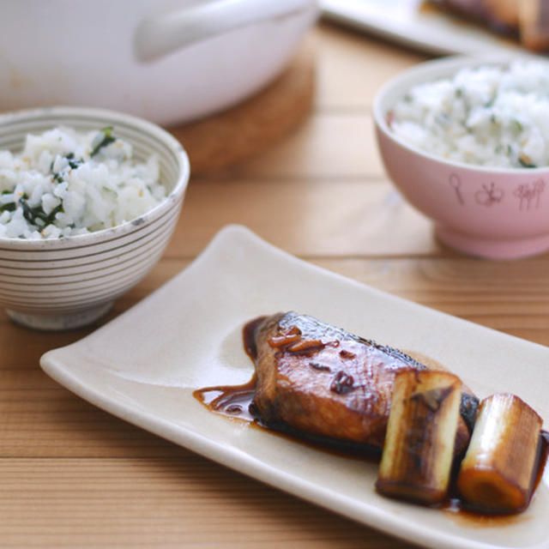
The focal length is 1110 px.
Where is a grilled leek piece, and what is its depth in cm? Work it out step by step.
Location: (420, 437)
Edges: (410, 498), (432, 371)
Span in the image = sqrt((432 - 410)^2 + (498 - 371)^2) = 129 px
Actual span: about 4.4 cm
Distance = focal length * actual span / span in the image = 1110 * 4.4 / 129 = 37.9 cm
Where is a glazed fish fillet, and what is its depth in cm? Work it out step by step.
Location: (331, 381)
Edges: (254, 355), (470, 427)
Span in the image = sqrt((470 - 254)^2 + (427 - 355)^2) = 228 px
Actual span: about 8.3 cm
Distance = focal length * actual span / span in the image = 1110 * 8.3 / 228 = 40.4 cm
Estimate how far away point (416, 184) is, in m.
0.51
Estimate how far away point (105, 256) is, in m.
0.44
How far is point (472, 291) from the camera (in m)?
0.51
